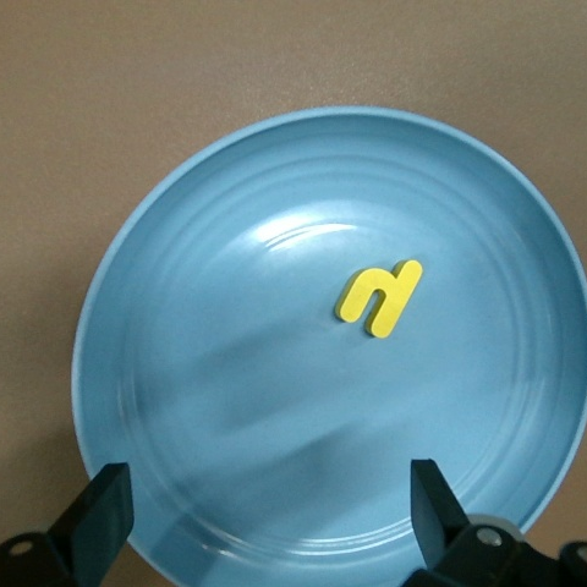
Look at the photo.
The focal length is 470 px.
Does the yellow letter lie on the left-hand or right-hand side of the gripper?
right
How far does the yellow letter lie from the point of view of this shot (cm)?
18.6
